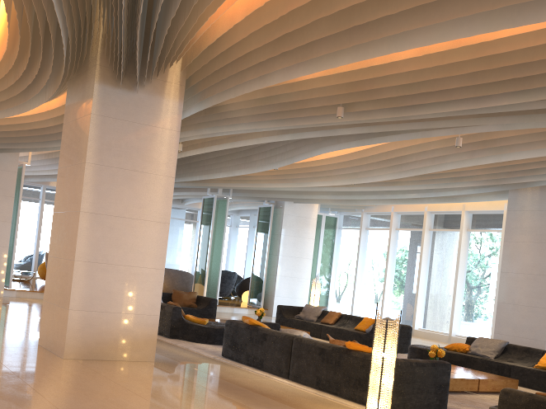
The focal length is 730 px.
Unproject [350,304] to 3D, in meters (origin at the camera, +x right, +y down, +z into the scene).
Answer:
(2.46, 3.17, 23.11)

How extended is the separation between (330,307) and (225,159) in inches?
352

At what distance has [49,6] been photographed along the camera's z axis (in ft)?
23.4

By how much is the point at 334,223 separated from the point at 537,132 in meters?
13.4

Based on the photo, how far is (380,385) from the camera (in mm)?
7113

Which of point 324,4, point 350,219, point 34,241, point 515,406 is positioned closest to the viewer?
point 515,406

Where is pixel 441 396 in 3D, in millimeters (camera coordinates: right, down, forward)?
(1889, 2150, 8161)

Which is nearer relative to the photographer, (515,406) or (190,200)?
(515,406)

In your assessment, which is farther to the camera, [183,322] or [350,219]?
[350,219]

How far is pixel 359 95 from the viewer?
9.53 m

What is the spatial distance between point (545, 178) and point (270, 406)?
7903 mm

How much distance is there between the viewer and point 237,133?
42.1 feet

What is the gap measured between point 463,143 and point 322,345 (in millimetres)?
4793

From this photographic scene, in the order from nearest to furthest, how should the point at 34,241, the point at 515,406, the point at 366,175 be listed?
1. the point at 515,406
2. the point at 366,175
3. the point at 34,241

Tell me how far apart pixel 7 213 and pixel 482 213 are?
12.0 metres

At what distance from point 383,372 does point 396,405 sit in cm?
68

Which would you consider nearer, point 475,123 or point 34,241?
point 475,123

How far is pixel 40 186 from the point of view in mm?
25816

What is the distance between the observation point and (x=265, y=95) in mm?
10489

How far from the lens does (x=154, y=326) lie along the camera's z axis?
9.67 m

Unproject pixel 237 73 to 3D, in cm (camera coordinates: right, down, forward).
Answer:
(-44, -158, 899)

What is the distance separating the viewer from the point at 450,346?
13.0 m

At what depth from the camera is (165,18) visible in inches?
311
